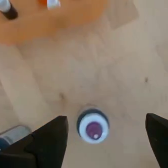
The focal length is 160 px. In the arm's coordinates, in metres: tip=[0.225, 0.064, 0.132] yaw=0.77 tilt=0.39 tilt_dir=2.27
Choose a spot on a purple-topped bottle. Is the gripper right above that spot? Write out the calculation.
Purple-topped bottle: pixel (93, 126)
Spot straight below the gripper: (96, 106)
Error right in the picture ≈ -0.008 m
Error up in the picture ≈ -0.013 m
Picture right, in the arm's axes = (cos(yaw), sin(yaw)) = (cos(0.77), sin(0.77)) = (0.718, 0.696)
Picture up, in the arm's axes = (-sin(yaw), cos(yaw)) = (-0.696, 0.718)
Move = error right · picture right + error up · picture up = -0.008 · (0.718, 0.696) + (-0.013) · (-0.696, 0.718) = (0.003, -0.015) m
Goal = tip + move = (0.225, 0.064) + (0.003, -0.015) = (0.228, 0.049) m
Distance to move = √(0.003² + (-0.015)²) = 0.015 m
Lined up (within 0.02 m)? 0.015 < 0.02, so yes
